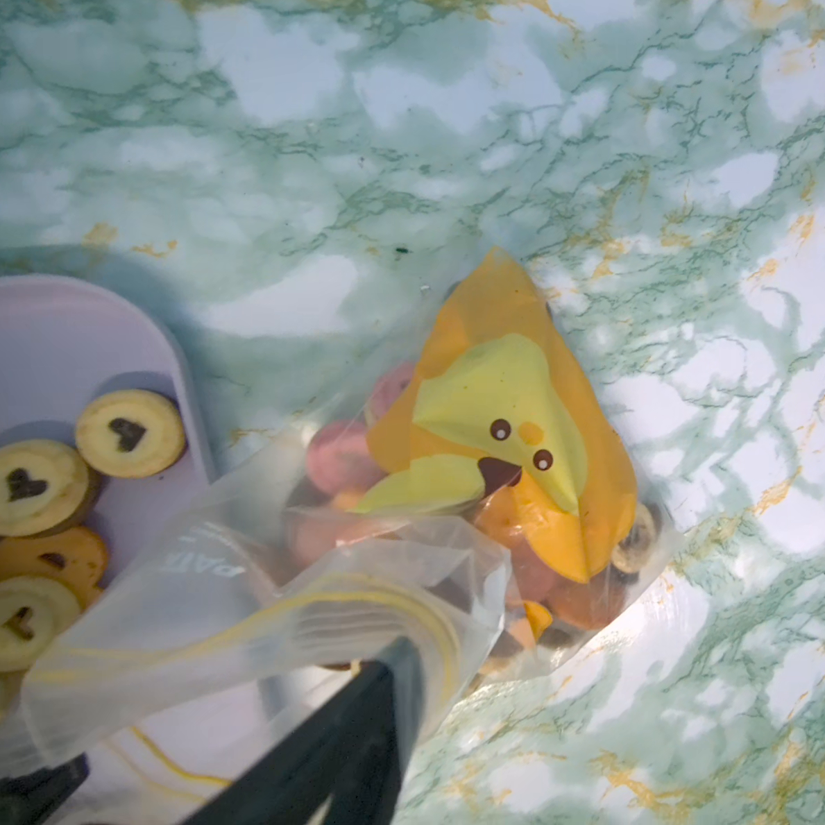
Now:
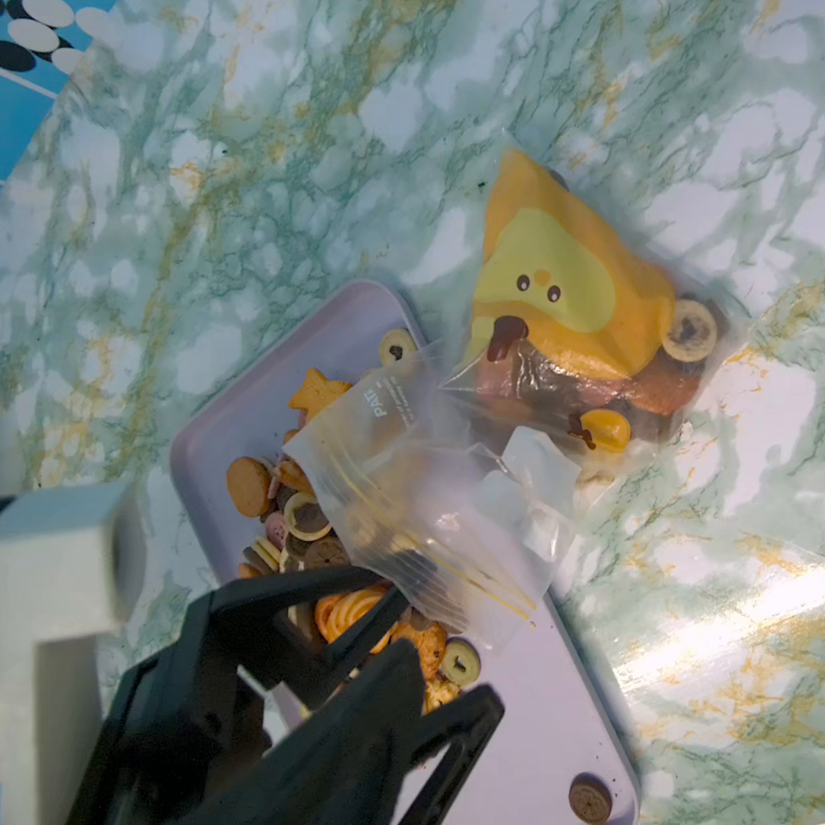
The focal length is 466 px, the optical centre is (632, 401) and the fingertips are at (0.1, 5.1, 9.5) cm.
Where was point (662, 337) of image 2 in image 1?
[615, 540]
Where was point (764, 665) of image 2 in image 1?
out of view
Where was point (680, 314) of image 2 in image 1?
[634, 518]
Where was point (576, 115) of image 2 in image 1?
[565, 247]
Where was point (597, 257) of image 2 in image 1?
[577, 427]
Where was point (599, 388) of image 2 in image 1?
[543, 577]
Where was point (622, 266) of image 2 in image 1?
[604, 449]
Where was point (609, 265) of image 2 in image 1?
[588, 442]
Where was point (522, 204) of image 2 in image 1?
[514, 328]
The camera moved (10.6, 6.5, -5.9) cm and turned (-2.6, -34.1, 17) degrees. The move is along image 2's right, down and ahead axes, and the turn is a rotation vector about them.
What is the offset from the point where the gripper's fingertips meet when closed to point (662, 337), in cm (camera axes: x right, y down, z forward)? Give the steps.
Same point in image 1: (615, 540)
Lens distortion: small
Without the rotation = (615, 540) rotated by (2.6, 34.1, -17) degrees = (968, 495)
Parallax in x = 968 - 662 = 306 px
Pixels from centre = 968 - 632 = 336 px
Depth = (focal length * move right - pixels from centre * move ahead) / parallax = (466 * 10.6 - 336 * (-5.9)) / 306 = (4939.6 - (-1982.4)) / 306 = 6922 / 306 = 22.6 cm
Right of the camera ≈ 1.5 cm
Down from the camera ≈ -2.9 cm
From the fingertips = (right, down, depth) - fingertips = (1.5, -2.9, 22.6) - (0.1, 5.1, 9.5) = (1.4, -8.0, 13.1) cm
Between the fingers? no
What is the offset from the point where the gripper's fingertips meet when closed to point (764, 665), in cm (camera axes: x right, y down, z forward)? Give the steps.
Same point in image 1: out of view, so can't triangulate
Depth ≈ 26.2 cm
Right of the camera ≈ 7.4 cm
Down from the camera ≈ 13.9 cm
From the fingertips = (right, down, depth) - fingertips = (7.4, 13.9, 26.2) - (0.1, 5.1, 9.5) = (7.3, 8.8, 16.7) cm
Between the fingers? no
